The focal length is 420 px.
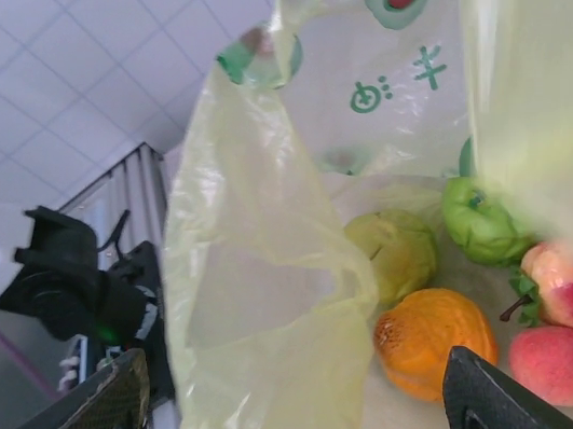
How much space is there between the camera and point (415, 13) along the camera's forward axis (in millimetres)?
206

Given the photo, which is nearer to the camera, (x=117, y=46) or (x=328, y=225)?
(x=328, y=225)

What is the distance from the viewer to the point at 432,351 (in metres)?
0.22

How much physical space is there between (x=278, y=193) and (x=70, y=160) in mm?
552

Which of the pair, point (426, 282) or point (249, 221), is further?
point (426, 282)

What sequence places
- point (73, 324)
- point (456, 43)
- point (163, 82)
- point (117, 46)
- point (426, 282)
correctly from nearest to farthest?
point (456, 43)
point (426, 282)
point (73, 324)
point (117, 46)
point (163, 82)

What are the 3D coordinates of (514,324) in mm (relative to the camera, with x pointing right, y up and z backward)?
(143, -69, -262)

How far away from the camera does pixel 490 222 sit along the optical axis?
24.6 centimetres

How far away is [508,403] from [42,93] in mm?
647

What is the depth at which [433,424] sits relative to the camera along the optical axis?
0.26 metres

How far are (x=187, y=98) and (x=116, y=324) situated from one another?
36.9 centimetres

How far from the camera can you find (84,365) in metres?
0.45

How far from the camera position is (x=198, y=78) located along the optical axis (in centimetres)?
62.0

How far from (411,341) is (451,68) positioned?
14.5 cm

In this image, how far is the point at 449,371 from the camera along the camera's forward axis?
0.09 m

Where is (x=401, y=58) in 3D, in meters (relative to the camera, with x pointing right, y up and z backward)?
(0.062, 0.084, -0.226)

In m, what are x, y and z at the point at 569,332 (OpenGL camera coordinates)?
(0.149, -0.062, -0.220)

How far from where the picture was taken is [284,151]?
0.669ft

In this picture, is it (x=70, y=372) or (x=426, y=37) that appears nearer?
(x=426, y=37)

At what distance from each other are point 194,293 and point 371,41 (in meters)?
0.15

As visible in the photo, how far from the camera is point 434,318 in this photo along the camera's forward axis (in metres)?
0.23

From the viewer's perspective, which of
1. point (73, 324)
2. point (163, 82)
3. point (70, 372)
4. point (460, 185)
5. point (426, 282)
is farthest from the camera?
point (163, 82)

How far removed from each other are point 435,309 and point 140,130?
21.28 inches
